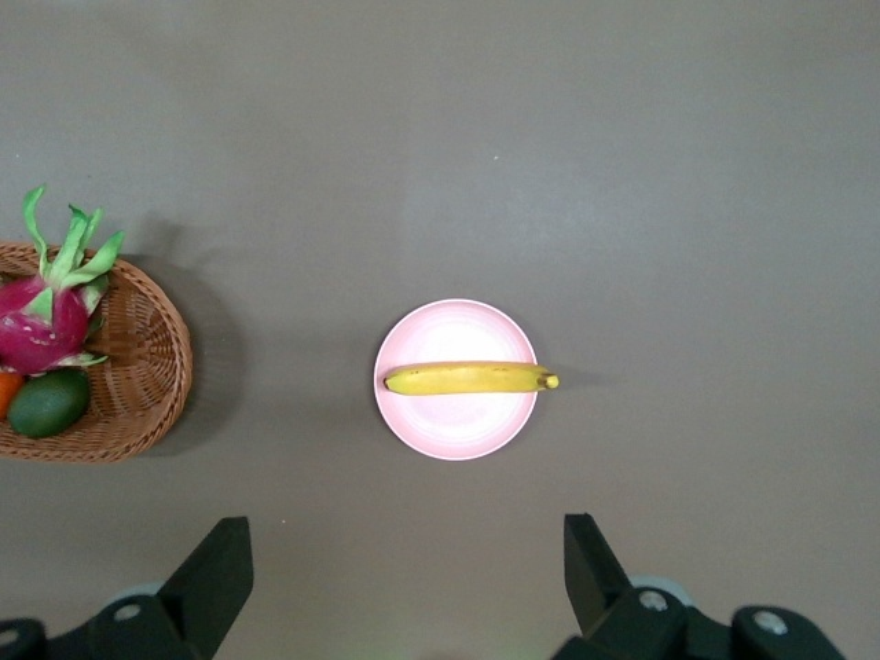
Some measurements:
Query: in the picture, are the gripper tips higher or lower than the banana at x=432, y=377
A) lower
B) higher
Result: A
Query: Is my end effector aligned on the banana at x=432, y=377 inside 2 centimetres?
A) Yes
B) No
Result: B
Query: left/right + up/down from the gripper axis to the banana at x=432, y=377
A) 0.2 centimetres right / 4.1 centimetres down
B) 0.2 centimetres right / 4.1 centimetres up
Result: A
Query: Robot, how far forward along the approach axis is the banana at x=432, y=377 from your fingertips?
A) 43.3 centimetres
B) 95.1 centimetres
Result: A
